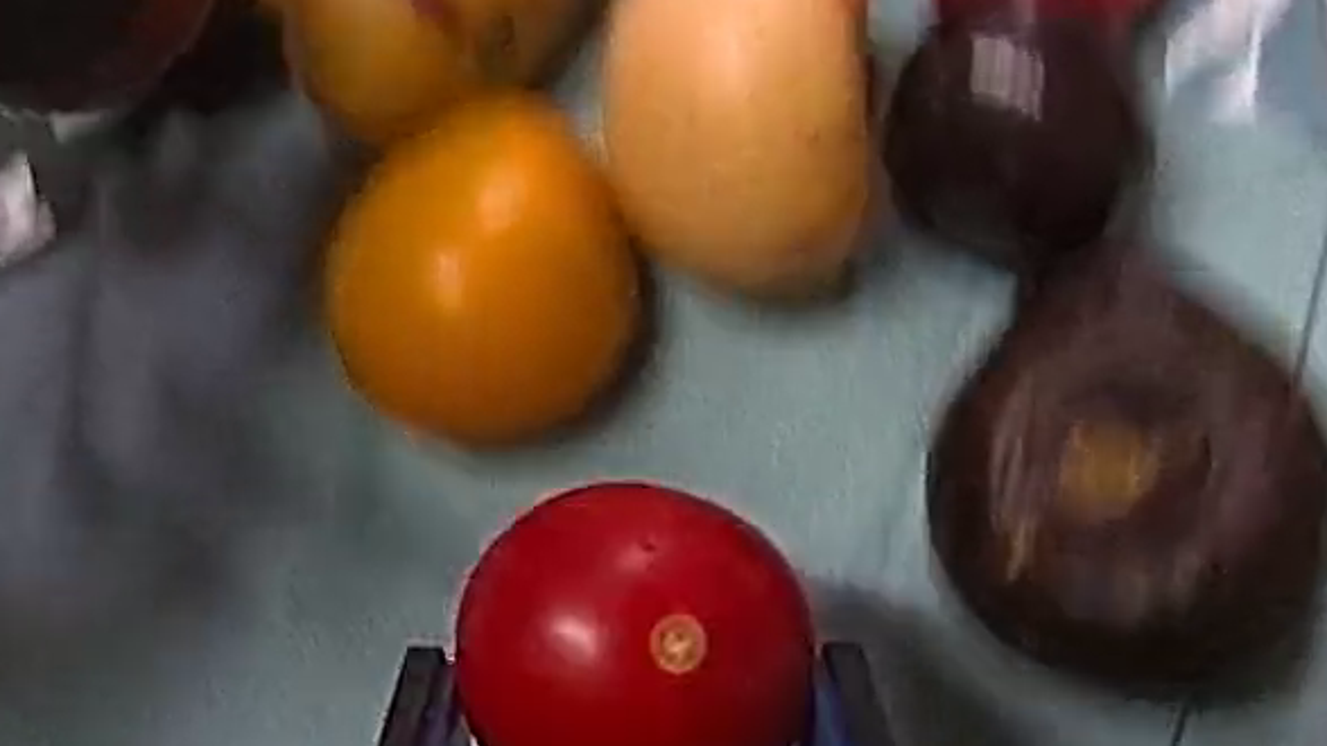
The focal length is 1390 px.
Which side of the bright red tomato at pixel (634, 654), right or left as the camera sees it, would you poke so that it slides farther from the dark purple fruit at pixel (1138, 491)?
right
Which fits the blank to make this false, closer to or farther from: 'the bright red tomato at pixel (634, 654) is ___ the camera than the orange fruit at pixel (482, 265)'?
farther from
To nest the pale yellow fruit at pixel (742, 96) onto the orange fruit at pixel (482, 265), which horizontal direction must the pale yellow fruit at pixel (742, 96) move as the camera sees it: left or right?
left
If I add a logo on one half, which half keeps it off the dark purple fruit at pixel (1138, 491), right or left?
left
